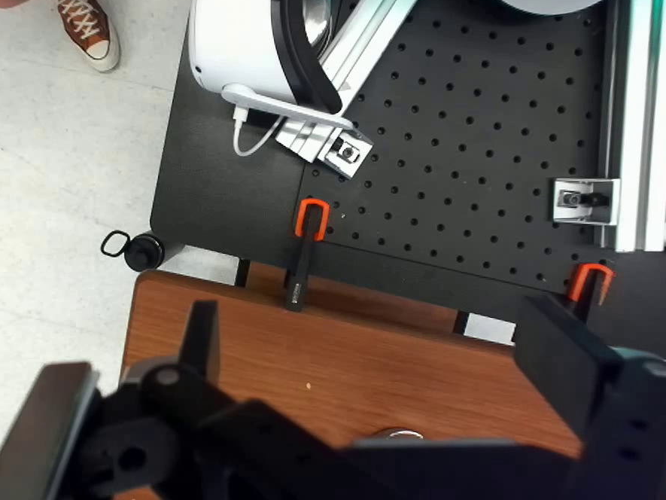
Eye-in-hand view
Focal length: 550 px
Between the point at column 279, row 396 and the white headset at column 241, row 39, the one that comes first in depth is the white headset at column 241, row 39.
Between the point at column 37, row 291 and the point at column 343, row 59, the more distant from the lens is the point at column 37, row 291.
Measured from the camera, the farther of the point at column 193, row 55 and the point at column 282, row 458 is the point at column 193, row 55.
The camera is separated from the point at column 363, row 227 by 54 cm.
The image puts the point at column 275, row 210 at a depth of 54 cm.
